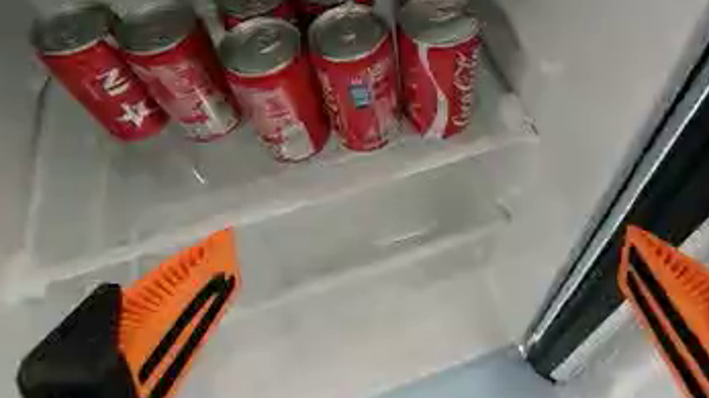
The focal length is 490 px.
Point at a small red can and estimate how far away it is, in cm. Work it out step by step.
Location: (438, 29)
Endpoints: (401, 65), (477, 65)
Apparent size = 477 - 401 = 76 px
True size ≈ 5.2 cm
Distance from the camera = focal length · true size / apparent size = 490 · 5.2 / 76 = 33.5 cm
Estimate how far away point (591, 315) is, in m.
0.43
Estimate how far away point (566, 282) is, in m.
0.48
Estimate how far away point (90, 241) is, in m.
0.37
